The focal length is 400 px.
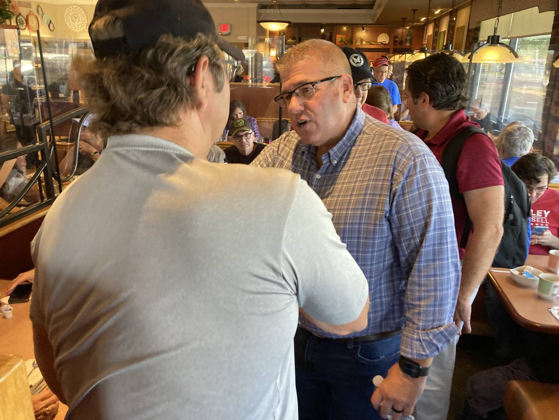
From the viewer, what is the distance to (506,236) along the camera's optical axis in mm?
2258

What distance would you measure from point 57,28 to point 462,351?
6.06 meters

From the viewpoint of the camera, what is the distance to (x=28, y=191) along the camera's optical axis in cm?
255

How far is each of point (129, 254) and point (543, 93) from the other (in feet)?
18.1

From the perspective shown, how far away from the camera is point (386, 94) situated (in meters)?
3.61

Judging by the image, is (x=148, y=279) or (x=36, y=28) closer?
(x=148, y=279)

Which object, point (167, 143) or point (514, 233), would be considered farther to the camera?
point (514, 233)

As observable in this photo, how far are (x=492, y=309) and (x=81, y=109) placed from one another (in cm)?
314

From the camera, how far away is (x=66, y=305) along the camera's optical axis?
60 cm

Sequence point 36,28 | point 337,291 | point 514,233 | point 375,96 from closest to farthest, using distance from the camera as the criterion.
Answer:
point 337,291, point 514,233, point 36,28, point 375,96

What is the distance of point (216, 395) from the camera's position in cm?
60

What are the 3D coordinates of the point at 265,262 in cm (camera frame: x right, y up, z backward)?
(-2, -7, -57)

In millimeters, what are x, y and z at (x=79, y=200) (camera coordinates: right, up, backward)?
(-287, 14, -581)

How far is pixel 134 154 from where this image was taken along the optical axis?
23.0 inches

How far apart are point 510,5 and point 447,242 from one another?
5.88 meters

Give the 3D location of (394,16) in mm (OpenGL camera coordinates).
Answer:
(2917, 4887, -10211)

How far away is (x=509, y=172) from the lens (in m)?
2.06

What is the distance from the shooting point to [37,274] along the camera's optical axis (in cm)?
63

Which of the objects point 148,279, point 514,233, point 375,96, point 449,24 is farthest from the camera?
point 449,24

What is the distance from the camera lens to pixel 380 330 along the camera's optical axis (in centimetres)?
121

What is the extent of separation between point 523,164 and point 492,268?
0.83 m

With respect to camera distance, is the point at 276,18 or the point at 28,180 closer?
the point at 28,180

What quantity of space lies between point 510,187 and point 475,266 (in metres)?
0.64
